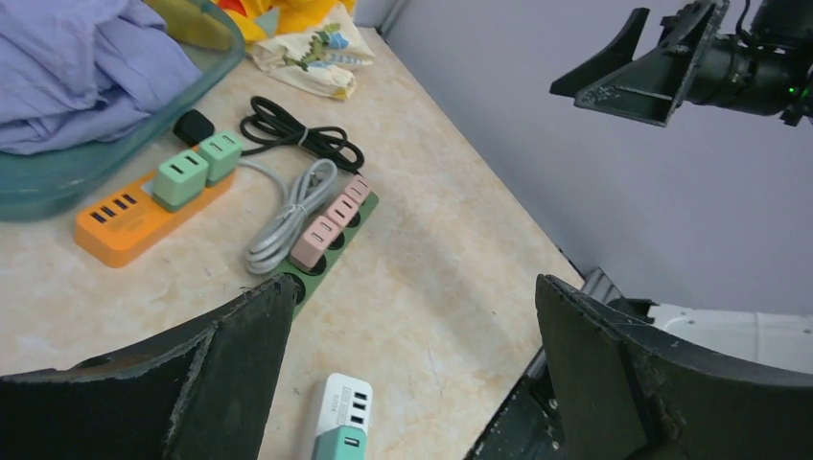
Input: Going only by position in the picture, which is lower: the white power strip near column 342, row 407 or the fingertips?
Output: the white power strip near column 342, row 407
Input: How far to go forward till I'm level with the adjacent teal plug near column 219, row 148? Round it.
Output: 9 in
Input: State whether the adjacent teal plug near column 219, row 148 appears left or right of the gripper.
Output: left
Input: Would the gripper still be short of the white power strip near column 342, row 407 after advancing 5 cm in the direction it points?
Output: no
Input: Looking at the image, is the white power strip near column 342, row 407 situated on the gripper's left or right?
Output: left
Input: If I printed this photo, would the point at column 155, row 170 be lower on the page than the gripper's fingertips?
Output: no
